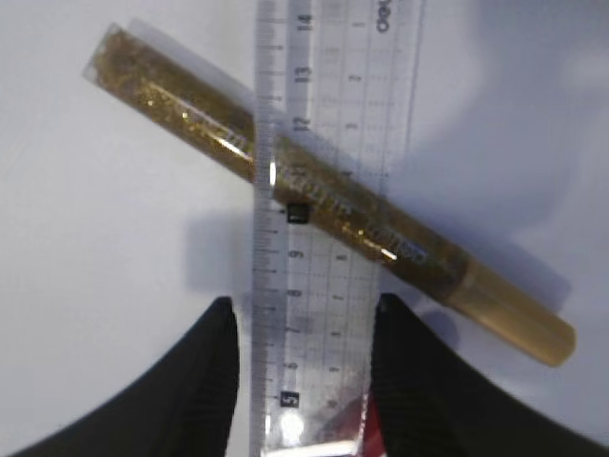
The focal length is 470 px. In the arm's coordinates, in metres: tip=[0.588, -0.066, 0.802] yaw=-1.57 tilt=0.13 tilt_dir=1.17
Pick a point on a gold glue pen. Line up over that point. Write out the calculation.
Gold glue pen: at (324, 204)
Spot straight below the gripper: (302, 308)
Offset right in the image: about 0.005 m
Offset up in the image: about 0.030 m
Image right, in the arm's axes = (cos(yaw), sin(yaw)) = (cos(-1.57), sin(-1.57)) = (0.001, -1.000)
Image up, in the arm's axes = (-sin(yaw), cos(yaw)) = (1.000, 0.001)
Move = offset right * image right + offset up * image up = 0.005 * (0.001, -1.000) + 0.030 * (1.000, 0.001) = (0.030, -0.005) m
New position = tip + move = (0.588, -0.066) + (0.030, -0.005) = (0.618, -0.071) m
Length of the move = sqrt(0.030^2 + (-0.005)^2) = 0.030 m
Lined up before the move (within 0.02 m)? 0.030 >= 0.02, so no
